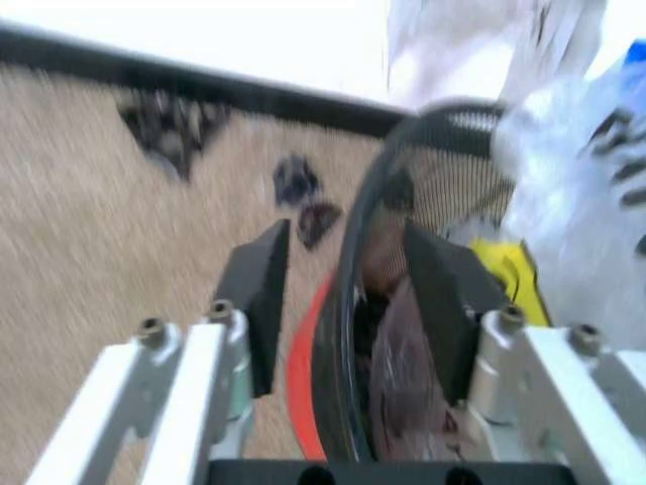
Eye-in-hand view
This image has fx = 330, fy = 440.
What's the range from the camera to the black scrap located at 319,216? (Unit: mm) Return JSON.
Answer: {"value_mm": 450}
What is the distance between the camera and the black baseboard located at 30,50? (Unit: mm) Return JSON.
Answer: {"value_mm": 361}
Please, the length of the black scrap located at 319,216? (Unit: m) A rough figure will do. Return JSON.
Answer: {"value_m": 0.06}
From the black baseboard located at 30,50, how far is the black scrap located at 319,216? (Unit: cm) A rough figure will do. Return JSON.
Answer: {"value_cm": 36}
